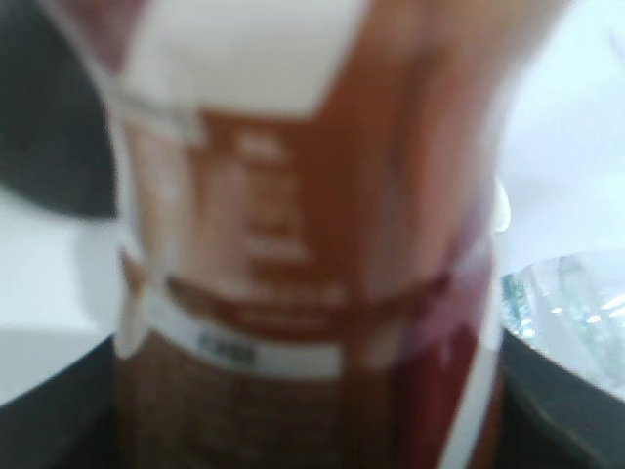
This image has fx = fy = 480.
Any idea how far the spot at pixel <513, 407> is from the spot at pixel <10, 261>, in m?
0.165 metres
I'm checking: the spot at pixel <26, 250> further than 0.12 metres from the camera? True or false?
True
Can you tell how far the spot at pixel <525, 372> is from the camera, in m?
0.078 metres
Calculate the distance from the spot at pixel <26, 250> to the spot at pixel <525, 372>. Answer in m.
0.165 metres
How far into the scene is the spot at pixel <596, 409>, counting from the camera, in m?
0.067 metres
